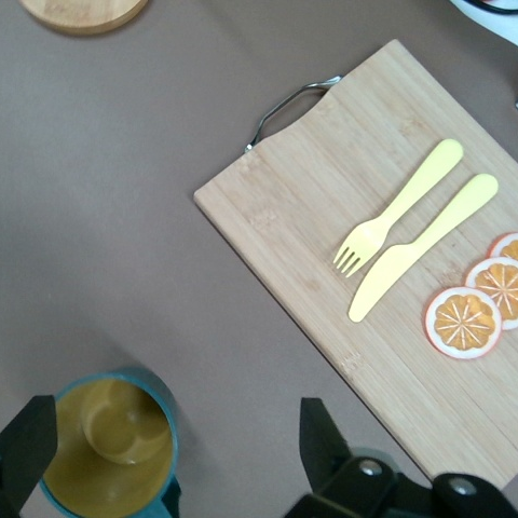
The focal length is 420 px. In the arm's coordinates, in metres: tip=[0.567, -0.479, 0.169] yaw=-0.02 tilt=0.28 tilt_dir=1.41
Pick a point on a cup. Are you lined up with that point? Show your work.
Cup: pixel (112, 466)
Where the gripper would land: (183, 383)
Gap right in the picture ≈ -0.054 m
Gap up in the picture ≈ -0.060 m
Picture right, in the arm's axes = (cos(yaw), sin(yaw)) = (cos(-0.02), sin(-0.02)) = (1.000, -0.020)
Picture up, in the arm's axes = (-sin(yaw), cos(yaw)) = (0.020, 1.000)
Move = gap right * picture right + gap up * picture up = -0.054 * (1.000, -0.020) + (-0.060) * (0.020, 1.000) = (-0.055, -0.059) m
Target = tip + move = (0.567, -0.479) + (-0.055, -0.059) = (0.512, -0.538) m
Distance to move = sqrt((-0.055)^2 + (-0.059)^2) = 0.081 m
Lined up (within 0.02 m)? 0.081 >= 0.02, so no
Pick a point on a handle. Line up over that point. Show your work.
Handle: pixel (446, 153)
Where the gripper would land: (183, 383)
Gap right in the picture ≈ 0.226 m
Gap up in the picture ≈ 0.187 m
Picture right, in the arm's axes = (cos(yaw), sin(yaw)) = (cos(-0.02), sin(-0.02)) = (1.000, -0.020)
Picture up, in the arm's axes = (-sin(yaw), cos(yaw)) = (0.020, 1.000)
Move = gap right * picture right + gap up * picture up = 0.226 * (1.000, -0.020) + 0.187 * (0.020, 1.000) = (0.230, 0.182) m
Target = tip + move = (0.567, -0.479) + (0.230, 0.182) = (0.797, -0.297) m
Distance to move = sqrt(0.230^2 + 0.182^2) = 0.293 m
Lined up before moving (within 0.02 m)? 0.293 >= 0.02, so no
